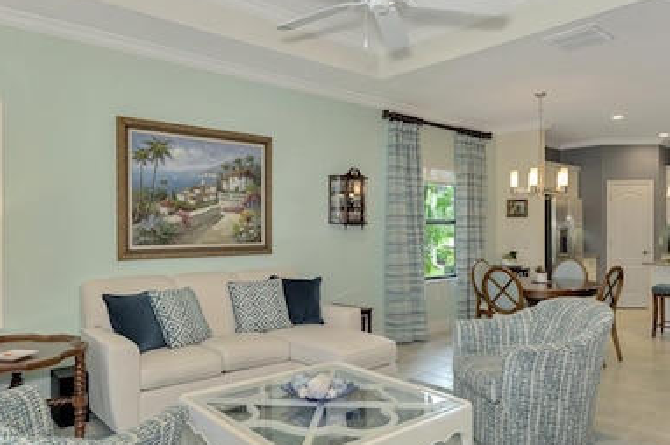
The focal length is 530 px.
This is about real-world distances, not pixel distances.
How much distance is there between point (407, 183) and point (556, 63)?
81.1 inches

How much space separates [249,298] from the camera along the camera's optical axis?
171 inches

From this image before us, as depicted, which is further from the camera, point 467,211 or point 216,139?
point 467,211

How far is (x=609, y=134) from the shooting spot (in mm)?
8231

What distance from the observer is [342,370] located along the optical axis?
10.6 feet

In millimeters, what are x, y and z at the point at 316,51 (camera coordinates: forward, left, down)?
(4583, 164, -1485)

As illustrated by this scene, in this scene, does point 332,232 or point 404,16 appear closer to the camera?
point 404,16

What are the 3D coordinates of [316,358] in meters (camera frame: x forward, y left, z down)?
(3.85, 0.14, 0.99)

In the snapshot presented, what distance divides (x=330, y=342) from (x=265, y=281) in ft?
2.95

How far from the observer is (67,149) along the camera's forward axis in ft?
12.5

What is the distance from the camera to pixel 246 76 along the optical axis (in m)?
4.77

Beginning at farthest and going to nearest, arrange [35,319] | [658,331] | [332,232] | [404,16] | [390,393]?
[658,331] → [332,232] → [404,16] → [35,319] → [390,393]

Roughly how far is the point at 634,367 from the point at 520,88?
2970mm

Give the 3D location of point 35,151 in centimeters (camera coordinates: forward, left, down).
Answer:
(366, 208, -49)

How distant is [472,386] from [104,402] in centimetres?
230

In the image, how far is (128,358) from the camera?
3234mm

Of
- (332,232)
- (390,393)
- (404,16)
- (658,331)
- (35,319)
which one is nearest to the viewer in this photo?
(390,393)

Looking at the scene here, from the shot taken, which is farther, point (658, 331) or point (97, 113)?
point (658, 331)

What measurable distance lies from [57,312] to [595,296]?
483 cm

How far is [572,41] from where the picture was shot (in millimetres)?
3992

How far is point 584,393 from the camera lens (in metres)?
3.11

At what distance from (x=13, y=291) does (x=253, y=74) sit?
262 centimetres

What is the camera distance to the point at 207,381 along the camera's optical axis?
3.53m
